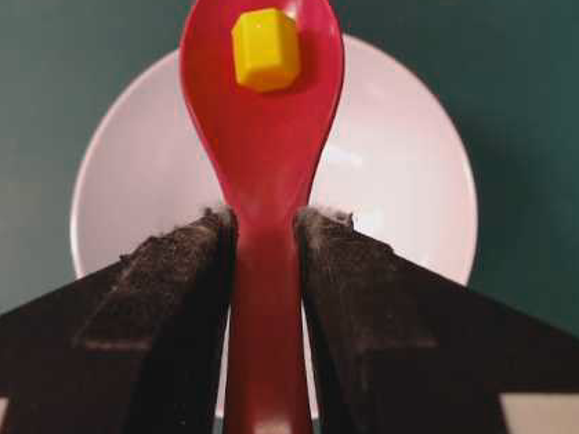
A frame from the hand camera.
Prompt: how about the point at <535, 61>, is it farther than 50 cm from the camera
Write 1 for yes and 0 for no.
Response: 0

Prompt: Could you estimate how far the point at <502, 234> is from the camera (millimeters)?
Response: 399 mm

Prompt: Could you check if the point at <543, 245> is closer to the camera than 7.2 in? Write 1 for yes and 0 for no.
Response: 0

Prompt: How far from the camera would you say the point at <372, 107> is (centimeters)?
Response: 37.5 cm

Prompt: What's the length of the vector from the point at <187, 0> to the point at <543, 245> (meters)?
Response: 0.205 m

